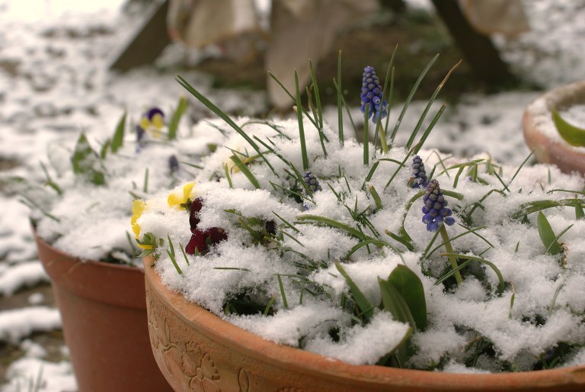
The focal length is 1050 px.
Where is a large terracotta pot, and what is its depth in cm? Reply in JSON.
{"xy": [103, 323], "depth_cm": 111.4}
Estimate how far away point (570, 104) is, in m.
1.187
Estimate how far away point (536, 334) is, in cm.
75.5
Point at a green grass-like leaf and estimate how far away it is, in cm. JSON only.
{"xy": [223, 117], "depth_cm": 85.8}
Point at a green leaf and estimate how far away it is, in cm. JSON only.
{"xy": [300, 123], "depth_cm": 87.3}
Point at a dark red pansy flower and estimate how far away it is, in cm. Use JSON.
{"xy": [200, 236], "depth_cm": 84.7}
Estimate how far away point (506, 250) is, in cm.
83.5
